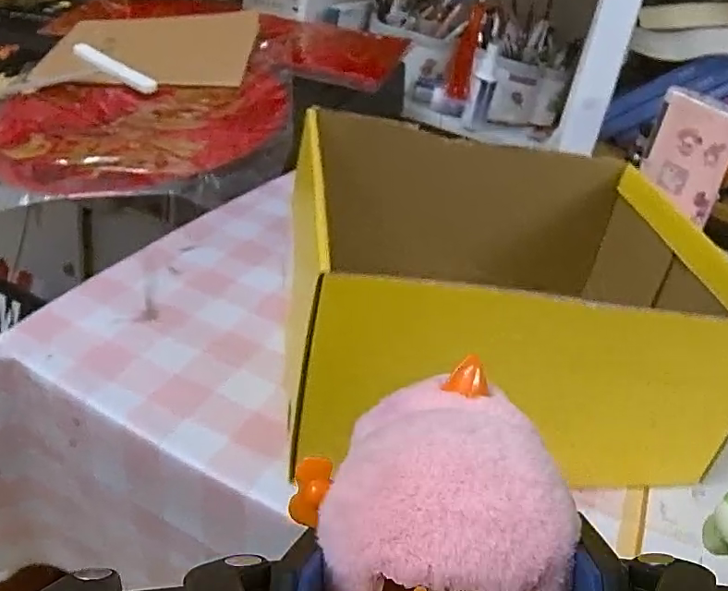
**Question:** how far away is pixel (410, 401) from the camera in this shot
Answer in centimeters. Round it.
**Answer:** 13

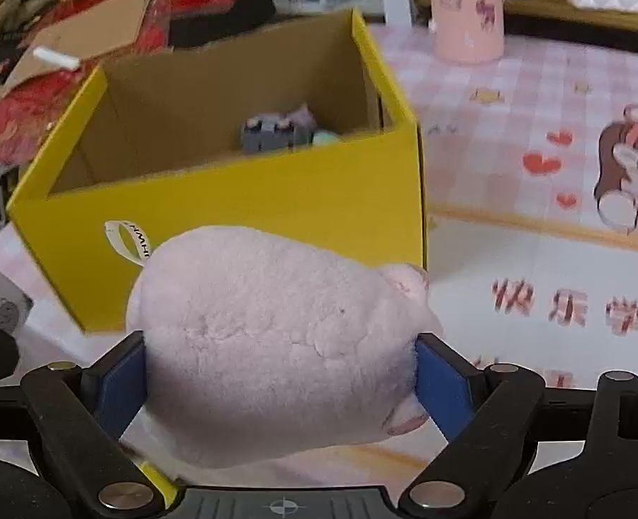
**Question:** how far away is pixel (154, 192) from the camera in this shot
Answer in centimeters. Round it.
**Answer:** 27

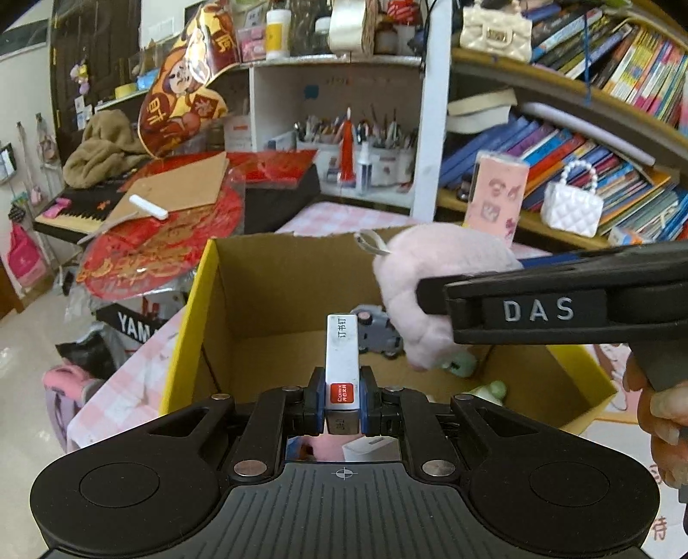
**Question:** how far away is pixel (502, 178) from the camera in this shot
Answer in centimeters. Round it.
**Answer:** 39

